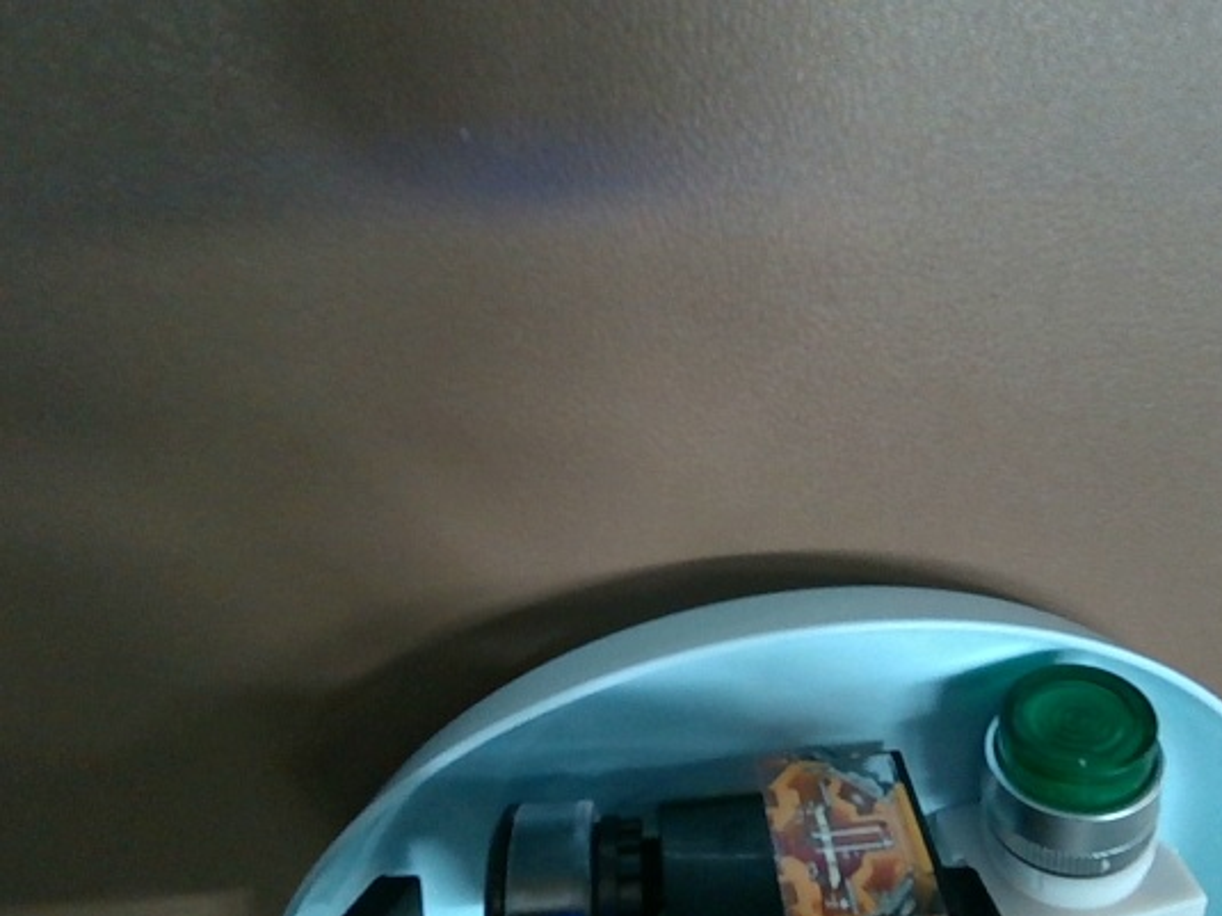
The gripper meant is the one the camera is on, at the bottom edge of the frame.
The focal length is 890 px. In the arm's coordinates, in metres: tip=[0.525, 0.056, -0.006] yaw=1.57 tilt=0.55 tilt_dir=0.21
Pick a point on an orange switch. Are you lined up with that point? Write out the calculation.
Orange switch: at (709, 880)
Going straight down, the gripper lands at: (681, 880)
Error right in the picture: about 0.004 m
Error up in the picture: about 0.033 m
Picture right, in the arm's axes = (cos(yaw), sin(yaw)) = (cos(1.57), sin(1.57)) = (0.001, 1.000)
Picture up, in the arm's axes = (-sin(yaw), cos(yaw)) = (-1.000, 0.001)
Move = error right * picture right + error up * picture up = 0.004 * (0.001, 1.000) + 0.033 * (-1.000, 0.001) = (-0.033, 0.004) m
Target = tip + move = (0.525, 0.056) + (-0.033, 0.004) = (0.492, 0.060) m
Distance to move = sqrt((-0.033)^2 + 0.004^2) = 0.033 m
Lined up (within 0.02 m)? 0.033 >= 0.02, so no
